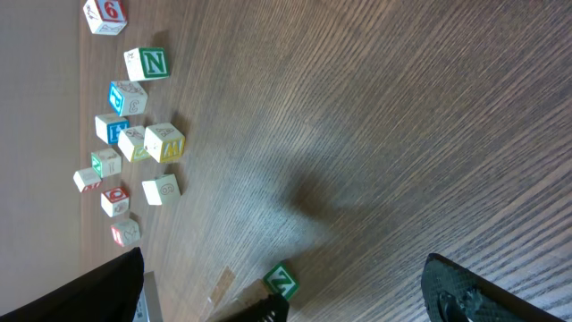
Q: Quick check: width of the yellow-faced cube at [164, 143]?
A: 1.8in
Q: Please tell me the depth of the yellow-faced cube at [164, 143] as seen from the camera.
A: 12.0in
